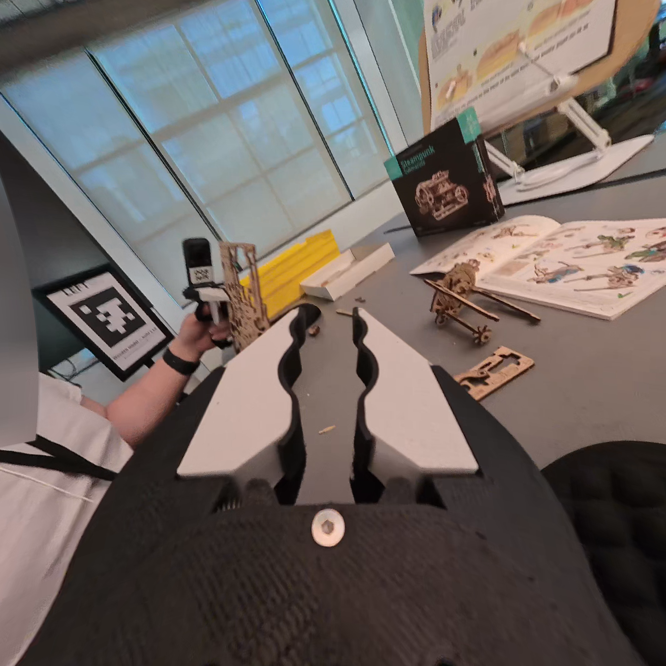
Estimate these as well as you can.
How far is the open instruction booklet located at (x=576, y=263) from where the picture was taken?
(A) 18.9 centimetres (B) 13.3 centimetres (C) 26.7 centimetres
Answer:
C
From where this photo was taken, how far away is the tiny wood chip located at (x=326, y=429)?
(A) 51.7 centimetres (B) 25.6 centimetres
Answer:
B
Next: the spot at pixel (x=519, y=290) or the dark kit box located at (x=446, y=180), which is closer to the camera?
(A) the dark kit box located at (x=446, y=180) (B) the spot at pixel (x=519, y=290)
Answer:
B
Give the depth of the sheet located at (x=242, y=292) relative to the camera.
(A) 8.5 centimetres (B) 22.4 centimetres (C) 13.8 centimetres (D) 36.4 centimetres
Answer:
D
